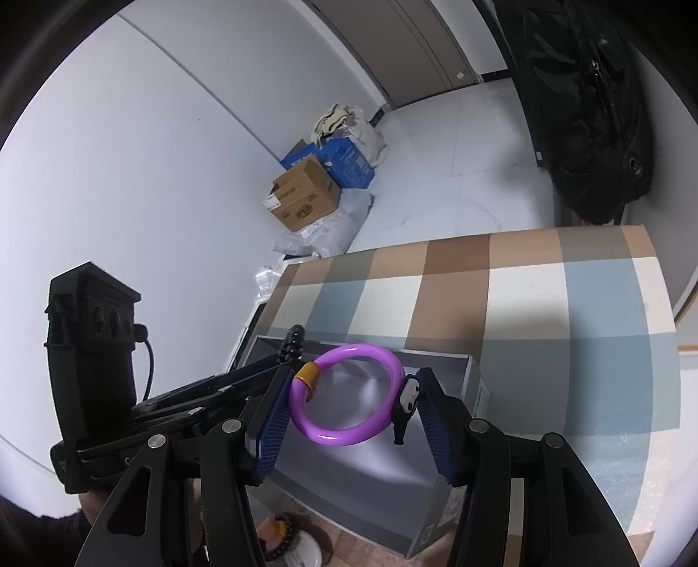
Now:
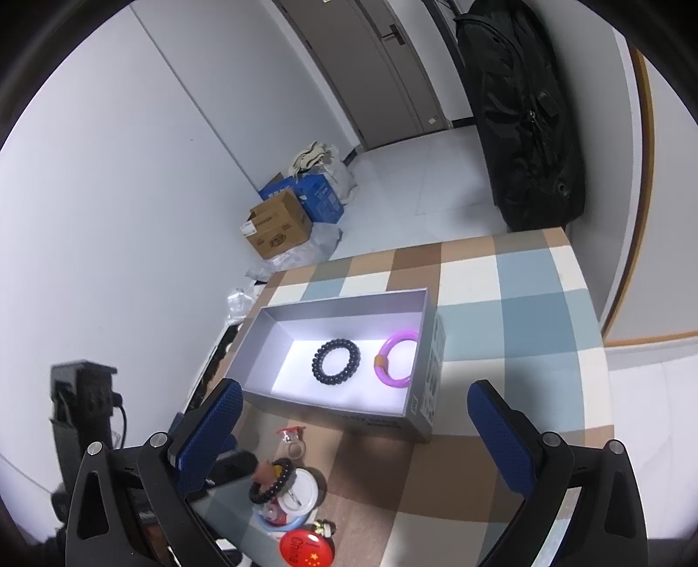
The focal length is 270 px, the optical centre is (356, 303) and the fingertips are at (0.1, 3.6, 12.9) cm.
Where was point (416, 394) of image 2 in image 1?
[432, 521]
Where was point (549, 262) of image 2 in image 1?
[631, 281]
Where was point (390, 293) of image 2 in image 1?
[419, 353]
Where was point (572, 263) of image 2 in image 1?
[658, 284]
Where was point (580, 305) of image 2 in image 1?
[666, 359]
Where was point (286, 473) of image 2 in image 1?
[291, 532]
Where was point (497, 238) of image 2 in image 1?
[564, 235]
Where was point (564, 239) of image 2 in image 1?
[649, 246]
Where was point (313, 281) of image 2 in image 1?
[328, 282]
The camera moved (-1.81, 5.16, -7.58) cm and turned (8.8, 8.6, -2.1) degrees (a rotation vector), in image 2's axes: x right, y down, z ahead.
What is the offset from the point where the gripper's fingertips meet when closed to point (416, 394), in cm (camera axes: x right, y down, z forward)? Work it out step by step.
In image 1: (432, 521)
Lens distortion: too large to triangulate
Depth ≈ 14.8 cm
Right of the camera ≈ 3.5 cm
Down from the camera ≈ 5.3 cm
From the fingertips = (right, down, depth) - fingertips = (3.5, 5.3, 14.8) - (0.1, 3.6, 12.9) = (3.4, 1.7, 1.9) cm
Between the fingers? no
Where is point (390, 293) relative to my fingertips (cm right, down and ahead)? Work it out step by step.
In image 1: (419, 353)
Lens distortion: small
With the camera's turn undone = (419, 353) rotated by (-8.8, -8.6, 2.1) degrees = (376, 397)
Disparity in y = 397 - 293 = 104 px
Pixels from centre = 397 - 303 = 94 px
Depth = (focal length × move down - pixels from centre × move ahead) / disparity = (270 × 5.16 - 94 × (-7.58)) / 104 = (1393.2 - (-712.52)) / 104 = 2105.72 / 104 = 20.2 cm
Right of the camera = (x - centre x) × depth / focal length = (390 - 356) × 20.2 / 270 = 2.5 cm
Down from the camera = (y - centre y) × depth / focal length = (293 - 303) × 20.2 / 270 = -0.7 cm
From the fingertips = (right, down, depth) - fingertips = (2.5, -0.7, 20.2) - (0.1, 3.6, 12.9) = (2.4, -4.3, 7.3) cm
Between the fingers? no
